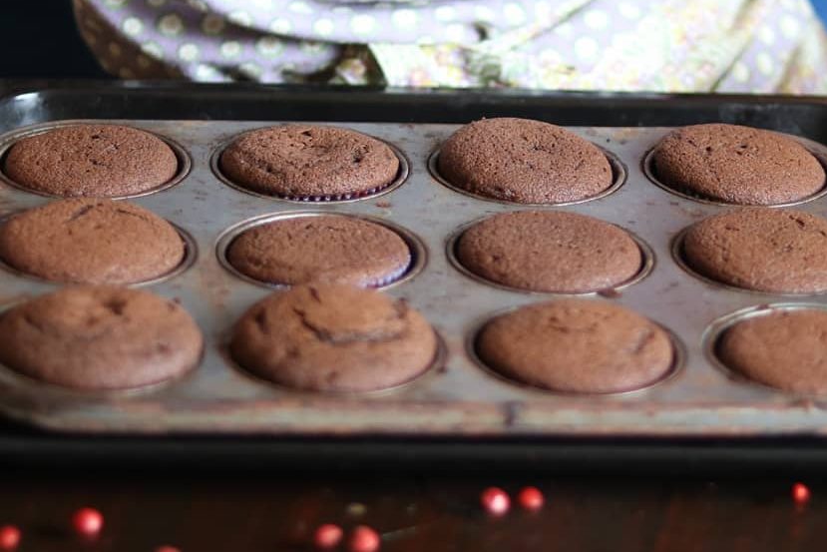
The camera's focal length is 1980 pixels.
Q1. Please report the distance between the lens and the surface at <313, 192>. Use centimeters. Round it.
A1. 80 cm

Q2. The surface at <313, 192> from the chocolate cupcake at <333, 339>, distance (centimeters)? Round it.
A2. 13 cm

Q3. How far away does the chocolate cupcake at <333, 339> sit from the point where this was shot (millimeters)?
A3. 673 mm

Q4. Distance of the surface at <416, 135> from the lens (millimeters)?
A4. 852 mm

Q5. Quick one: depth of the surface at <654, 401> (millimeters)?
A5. 658 mm

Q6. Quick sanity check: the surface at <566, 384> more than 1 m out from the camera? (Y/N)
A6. N

